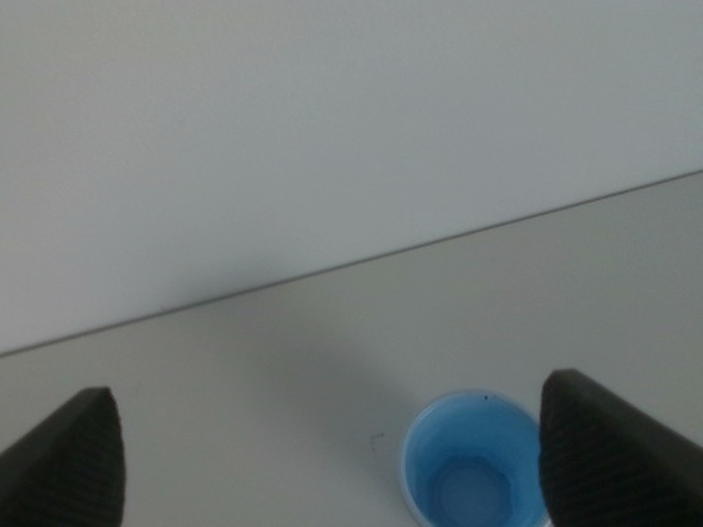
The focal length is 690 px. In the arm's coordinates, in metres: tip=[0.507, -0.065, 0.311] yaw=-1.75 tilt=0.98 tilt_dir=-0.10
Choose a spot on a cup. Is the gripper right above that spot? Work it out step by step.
Cup: at (477, 479)
Where the gripper would land: below the picture
Error right in the picture ≈ 0.043 m
Error up in the picture ≈ 0.056 m
Picture right, in the arm's axes = (cos(yaw), sin(yaw)) = (cos(-1.75), sin(-1.75)) = (-0.178, -0.984)
Picture up, in the arm's axes = (-sin(yaw), cos(yaw)) = (0.984, -0.178)
Move = error right · picture right + error up · picture up = 0.043 · (-0.178, -0.984) + 0.056 · (0.984, -0.178) = (0.047, -0.052) m
New position = tip + move = (0.507, -0.065) + (0.047, -0.052) = (0.554, -0.117) m
Distance to move = √(0.047² + (-0.052)²) = 0.070 m
Lined up (within 0.02 m)? 0.070 ≥ 0.02, so no
